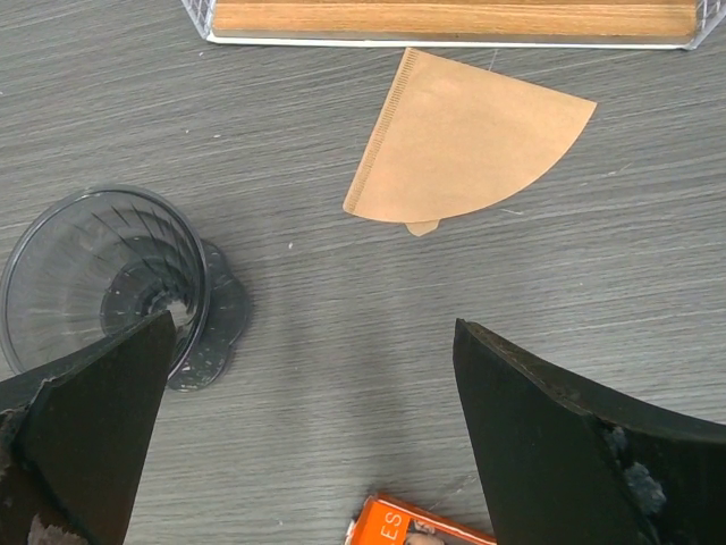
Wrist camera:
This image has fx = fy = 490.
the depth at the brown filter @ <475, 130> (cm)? 29.3 cm.
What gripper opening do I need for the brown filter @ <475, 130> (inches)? 3.9 in.
